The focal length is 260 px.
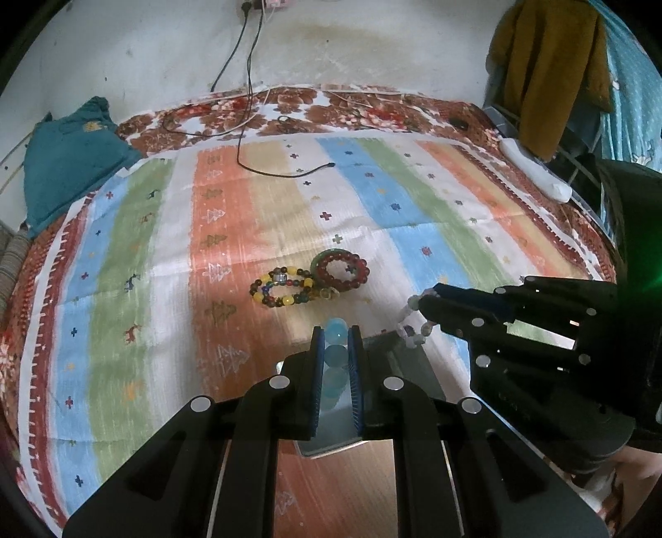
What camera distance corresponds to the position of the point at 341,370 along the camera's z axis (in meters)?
0.112

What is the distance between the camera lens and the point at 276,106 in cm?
71.6

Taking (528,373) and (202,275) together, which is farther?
(202,275)

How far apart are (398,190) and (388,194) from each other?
0.034 m

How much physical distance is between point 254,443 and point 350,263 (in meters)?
0.329

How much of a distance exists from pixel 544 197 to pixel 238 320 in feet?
3.508

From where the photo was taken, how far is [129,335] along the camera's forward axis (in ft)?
0.814

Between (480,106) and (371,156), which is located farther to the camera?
(480,106)

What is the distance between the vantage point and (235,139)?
0.583m

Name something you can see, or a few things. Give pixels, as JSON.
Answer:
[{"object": "mustard garment", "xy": [545, 70]}, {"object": "grey metal box", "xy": [397, 363]}, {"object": "teal pillow", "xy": [70, 157]}, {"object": "multicoloured bead bracelet", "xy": [281, 287]}, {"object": "dark red bead bracelet", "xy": [345, 271]}, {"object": "green bangle", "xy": [320, 256]}]

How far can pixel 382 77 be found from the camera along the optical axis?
831 mm

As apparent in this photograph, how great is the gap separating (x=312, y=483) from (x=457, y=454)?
216 mm

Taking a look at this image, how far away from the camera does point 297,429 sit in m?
0.063

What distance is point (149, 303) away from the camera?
28.1 cm

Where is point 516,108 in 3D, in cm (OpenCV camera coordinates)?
(88.2, -80.4, 80.4)

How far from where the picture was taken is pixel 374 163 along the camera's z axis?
0.583 metres

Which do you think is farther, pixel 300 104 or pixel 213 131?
pixel 300 104

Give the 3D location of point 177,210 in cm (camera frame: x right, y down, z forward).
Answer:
(-29.2, -11.5, 39.6)
